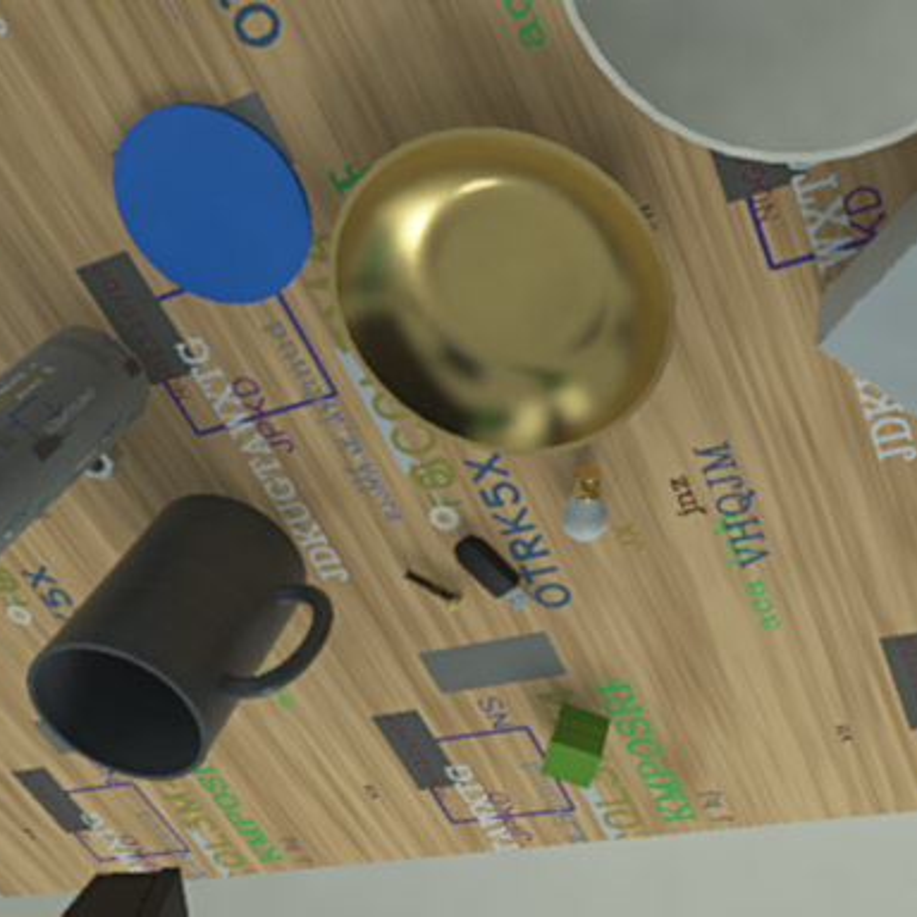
Is the bolt to your left, gripper-wise? Answer: yes
How far are the gripper fingertips from the bulb? In centimetres, please. No need to be exact. Number only. Answer: 37
Where do I need to move, side to side and up and down, to be pointing at the coaster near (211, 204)? In centimetres, please. No need to be exact. Number only. Use signs: + is right and down. Answer: -15, -2
How much reach is still needed along the approach axis to get level with the can? In centimetres, please. No need to be exact. Number only. Answer: 33
From the fingertips, how far forward (along the gripper axis) is the coaster? In centimetres, please. No need to be exact. Number only. Answer: 37
Would you say the plug near (493, 571) is left or right of the gripper? Answer: left
Tell me the distance from the viewpoint to the bowl near (502, 290). In centimetres, please. No need to be exact. Number only. Answer: 45
